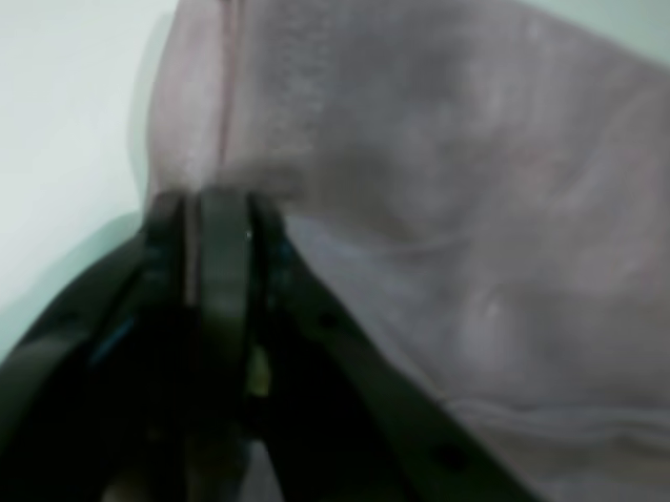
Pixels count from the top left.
The z-distance from the camera to point (108, 299) is 8.3 cm.
The z-distance from the camera to point (434, 430) is 7.0 cm.
The z-distance from the camera to point (103, 294) is 8.4 cm.
The z-distance from the camera to point (430, 488) is 6.1 cm.
The z-distance from the camera to point (469, 457) is 6.8 cm.
